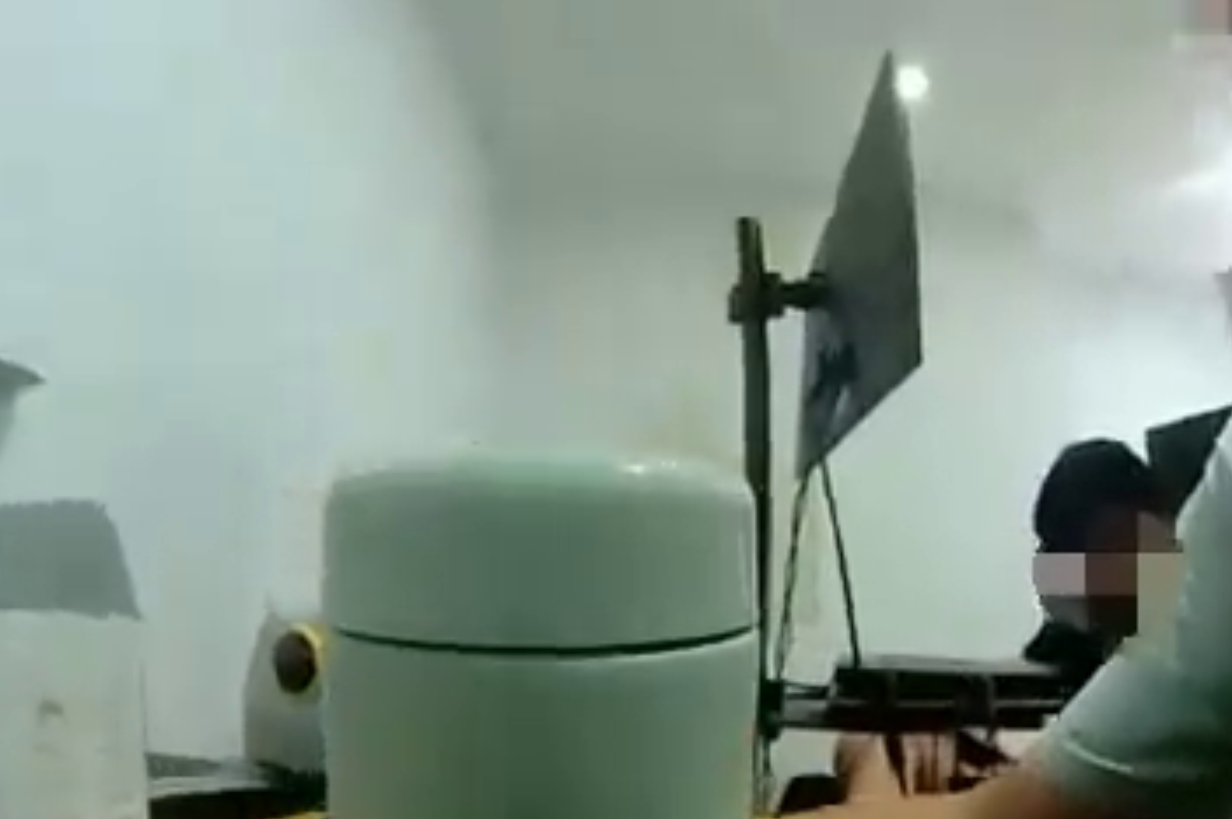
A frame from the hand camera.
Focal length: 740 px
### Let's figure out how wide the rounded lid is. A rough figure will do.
It measures about 0.02 m.

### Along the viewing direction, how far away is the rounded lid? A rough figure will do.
0.07 m or so.

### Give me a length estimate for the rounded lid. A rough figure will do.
Around 0.05 m long.

